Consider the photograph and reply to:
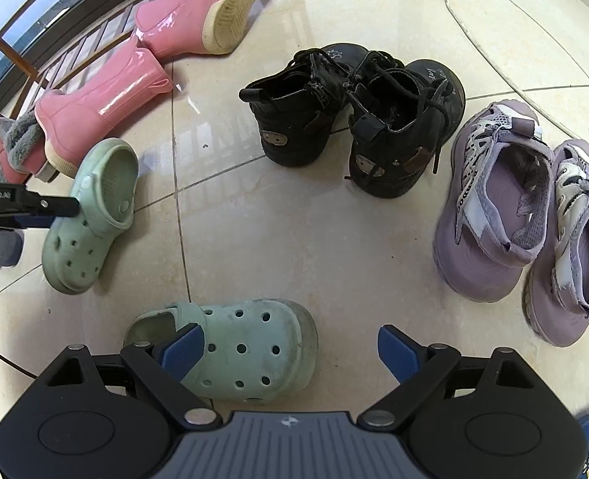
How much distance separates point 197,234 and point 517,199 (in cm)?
28.6

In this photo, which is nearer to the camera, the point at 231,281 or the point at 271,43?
the point at 231,281

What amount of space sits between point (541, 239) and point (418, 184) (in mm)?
123

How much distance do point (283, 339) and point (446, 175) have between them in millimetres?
194

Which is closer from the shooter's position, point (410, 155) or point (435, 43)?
point (410, 155)

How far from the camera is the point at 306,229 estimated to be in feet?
0.835

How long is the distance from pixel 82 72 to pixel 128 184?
48.7 cm

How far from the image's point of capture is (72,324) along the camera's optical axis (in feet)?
0.933

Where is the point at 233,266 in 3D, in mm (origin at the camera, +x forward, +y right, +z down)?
(258, -52, 23)

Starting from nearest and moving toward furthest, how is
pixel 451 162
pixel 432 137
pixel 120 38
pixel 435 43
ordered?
pixel 432 137 → pixel 451 162 → pixel 435 43 → pixel 120 38

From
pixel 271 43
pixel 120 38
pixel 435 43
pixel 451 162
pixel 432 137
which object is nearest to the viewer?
pixel 432 137

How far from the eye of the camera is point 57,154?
295 millimetres

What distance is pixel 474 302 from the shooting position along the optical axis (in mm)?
205

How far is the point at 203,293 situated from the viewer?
0.844ft

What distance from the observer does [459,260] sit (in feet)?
0.627

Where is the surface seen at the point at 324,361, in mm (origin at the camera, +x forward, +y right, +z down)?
(218, 23, 93)

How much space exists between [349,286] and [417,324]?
0.061 metres

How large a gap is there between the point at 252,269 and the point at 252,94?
0.460 feet

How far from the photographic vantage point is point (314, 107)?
0.714ft

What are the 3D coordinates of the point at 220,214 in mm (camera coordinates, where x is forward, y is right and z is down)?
(278, -69, -24)

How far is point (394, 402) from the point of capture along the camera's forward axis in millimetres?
58

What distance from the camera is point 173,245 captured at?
0.918 ft

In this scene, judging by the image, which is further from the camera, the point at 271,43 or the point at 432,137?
the point at 271,43
